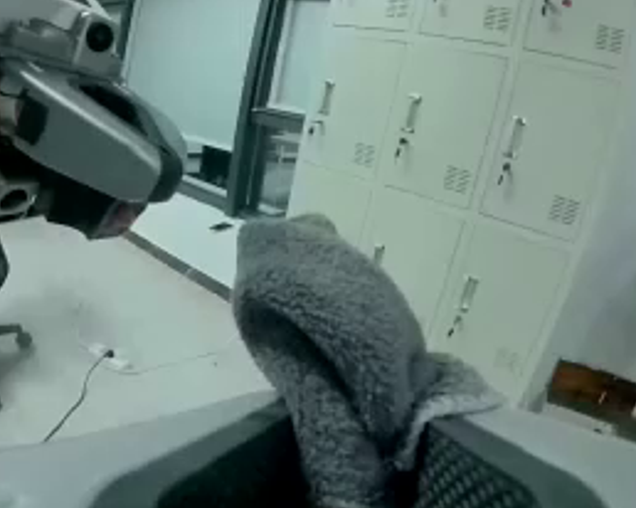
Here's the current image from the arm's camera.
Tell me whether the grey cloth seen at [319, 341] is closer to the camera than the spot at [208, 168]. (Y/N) Y
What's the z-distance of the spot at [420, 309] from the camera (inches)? 43.1
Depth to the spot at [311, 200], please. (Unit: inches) 48.5
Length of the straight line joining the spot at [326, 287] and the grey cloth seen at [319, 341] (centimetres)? 1.3
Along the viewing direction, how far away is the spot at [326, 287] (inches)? 3.7
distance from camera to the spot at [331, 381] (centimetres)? 9.3
